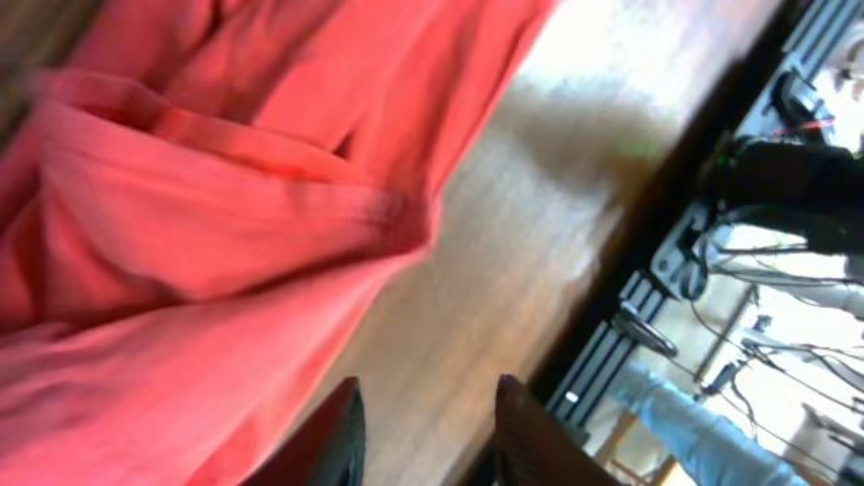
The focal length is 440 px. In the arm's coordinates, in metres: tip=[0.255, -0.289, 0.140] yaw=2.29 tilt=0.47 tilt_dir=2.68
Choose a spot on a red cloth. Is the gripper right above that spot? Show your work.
Red cloth: pixel (250, 128)
Going straight down, the gripper lands at: (307, 235)
Gap right in the image ≈ -0.022 m
Gap up in the image ≈ 0.054 m
Image right, in the arm's axes = (cos(yaw), sin(yaw)) = (cos(2.29), sin(2.29)) = (-0.659, 0.752)
Image up, in the arm's axes = (-sin(yaw), cos(yaw)) = (-0.752, -0.659)
Move = gap right × image right + gap up × image up = -0.022 × (-0.659, 0.752) + 0.054 × (-0.752, -0.659) = (-0.026, -0.052) m
Target = tip + move = (0.255, -0.289) + (-0.026, -0.052) = (0.229, -0.341) m
Distance to move = √((-0.026)² + (-0.052)²) = 0.058 m
Lined up (within 0.02 m)? 0.058 ≥ 0.02, so no
